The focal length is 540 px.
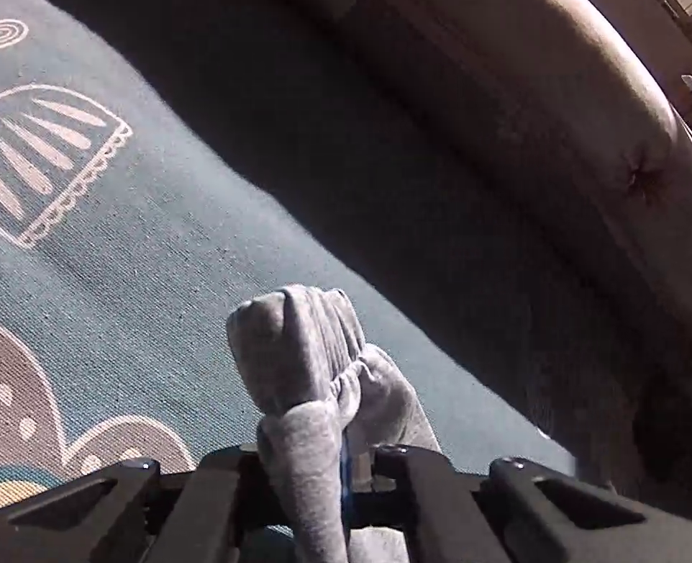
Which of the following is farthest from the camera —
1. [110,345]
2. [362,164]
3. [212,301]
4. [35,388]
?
[362,164]

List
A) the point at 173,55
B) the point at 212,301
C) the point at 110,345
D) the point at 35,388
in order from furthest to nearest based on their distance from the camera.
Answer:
the point at 173,55 → the point at 212,301 → the point at 110,345 → the point at 35,388

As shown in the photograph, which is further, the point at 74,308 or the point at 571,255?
the point at 571,255

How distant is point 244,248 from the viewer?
27.2cm

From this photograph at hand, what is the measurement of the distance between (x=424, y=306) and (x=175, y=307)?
0.167m

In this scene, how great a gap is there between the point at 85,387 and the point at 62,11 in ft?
0.794

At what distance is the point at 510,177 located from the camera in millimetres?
504

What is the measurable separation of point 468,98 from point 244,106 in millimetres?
234

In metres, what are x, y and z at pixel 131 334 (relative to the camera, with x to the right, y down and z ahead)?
(-0.088, 0.021, 0.210)

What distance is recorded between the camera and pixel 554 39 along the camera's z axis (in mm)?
419

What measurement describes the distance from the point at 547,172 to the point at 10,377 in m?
0.476

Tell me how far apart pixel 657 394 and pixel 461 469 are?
39.1cm

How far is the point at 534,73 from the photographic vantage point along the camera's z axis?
1.440 ft

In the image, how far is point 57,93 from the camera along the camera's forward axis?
0.245 metres

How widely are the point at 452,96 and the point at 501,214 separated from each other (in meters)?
0.119

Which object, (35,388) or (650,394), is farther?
(650,394)

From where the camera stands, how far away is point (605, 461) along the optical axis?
0.393 metres

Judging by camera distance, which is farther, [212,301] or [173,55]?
[173,55]

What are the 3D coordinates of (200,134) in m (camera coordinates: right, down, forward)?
(-0.083, -0.084, 0.296)

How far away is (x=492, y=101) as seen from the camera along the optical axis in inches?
18.57

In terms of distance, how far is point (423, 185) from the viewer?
1.391 feet

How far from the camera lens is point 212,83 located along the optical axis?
0.327 metres

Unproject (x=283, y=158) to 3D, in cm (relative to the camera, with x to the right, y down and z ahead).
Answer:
(-3.9, -7.7, 33.1)
